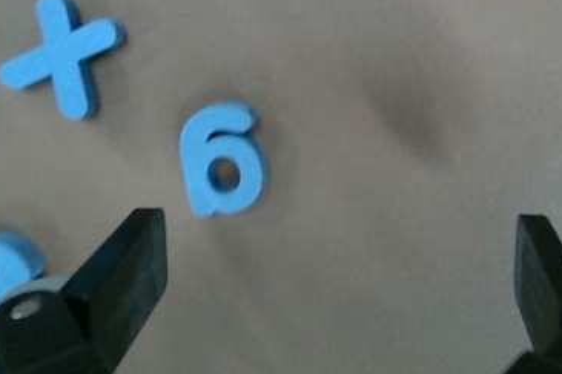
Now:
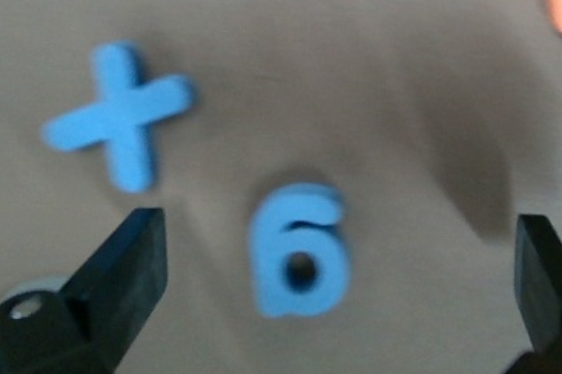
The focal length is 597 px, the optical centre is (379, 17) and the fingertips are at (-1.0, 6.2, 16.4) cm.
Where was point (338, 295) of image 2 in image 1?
[255, 191]
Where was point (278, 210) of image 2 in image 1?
[201, 123]
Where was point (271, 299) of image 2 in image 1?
[201, 201]
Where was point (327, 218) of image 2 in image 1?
[242, 126]
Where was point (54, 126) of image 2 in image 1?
[7, 69]
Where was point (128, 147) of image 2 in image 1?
[69, 81]
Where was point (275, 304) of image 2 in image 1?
[205, 204]
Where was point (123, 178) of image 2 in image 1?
[68, 108]
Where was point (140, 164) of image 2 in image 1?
[81, 95]
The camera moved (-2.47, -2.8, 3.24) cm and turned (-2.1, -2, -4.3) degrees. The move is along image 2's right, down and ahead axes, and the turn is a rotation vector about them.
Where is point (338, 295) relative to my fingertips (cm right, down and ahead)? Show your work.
Match in image 1: (255, 191)
Lens distortion: small
Without the rotation = (255, 191) rotated by (2.1, 2, 4.3) degrees = (266, 158)
Disparity in y = 158 - 295 = -137 px
Pixels from centre = 158 - 17 = 141 px
Depth = (focal length * move down - pixels from centre * move ahead) / disparity = (597 * (-2.8) - 141 * 3.24) / (-137) = (-1671.6 - 456.84) / (-137) = -2128.44 / (-137) = 15.5 cm
Right of the camera = (x - centre x) * depth / focal length = (338 - 379) * 15.5 / 597 = -1.1 cm
Down from the camera = (y - centre y) * depth / focal length = (295 - 17) * 15.5 / 597 = 7.2 cm
Offset = (right, down, depth) - fingertips = (-1.1, 7.2, 15.5) - (-1.0, 6.2, 16.4) = (-0.1, 1.0, -0.9) cm
If I closed now, would that point be between the fingertips? yes
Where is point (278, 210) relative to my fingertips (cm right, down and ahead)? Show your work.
Match in image 1: (201, 123)
Lens distortion: small
Without the rotation = (201, 123) rotated by (2.1, 2, 4.3) degrees = (218, 87)
Disparity in y = 87 - 210 = -123 px
Pixels from centre = 87 - 17 = 70 px
Depth = (focal length * move down - pixels from centre * move ahead) / disparity = (597 * (-2.8) - 70 * 3.24) / (-123) = (-1671.6 - 226.8) / (-123) = -1898.4 / (-123) = 15.4 cm
Right of the camera = (x - centre x) * depth / focal length = (278 - 379) * 15.4 / 597 = -2.6 cm
Down from the camera = (y - centre y) * depth / focal length = (210 - 17) * 15.4 / 597 = 5.0 cm
Offset = (right, down, depth) - fingertips = (-2.6, 5.0, 15.4) - (-1.0, 6.2, 16.4) = (-1.6, -1.2, -1.0) cm
If I closed now, would that point be between the fingertips? maybe
